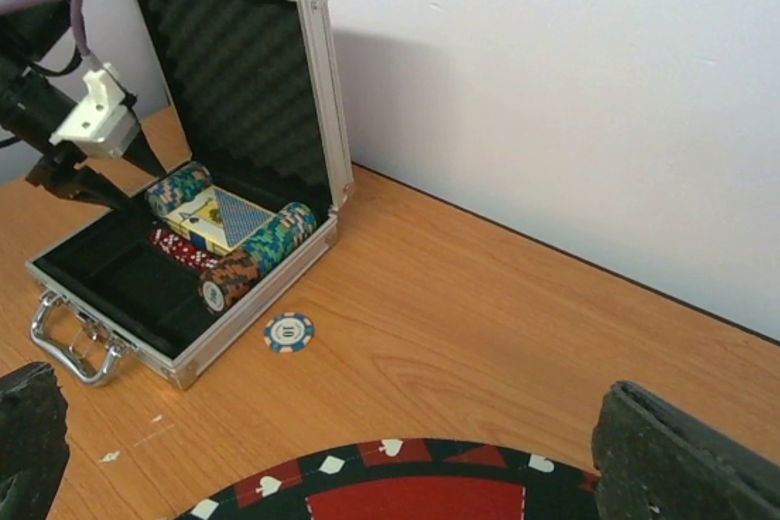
Along the image's vertical axis, the case located at (240, 37) is displaced from the handle in this direction: up.
The correct sideways move for the gripper to line up with the case located at (240, 37) is to the left.
The horizontal direction the handle must move in the image to reach the case located at (240, 37) is right.
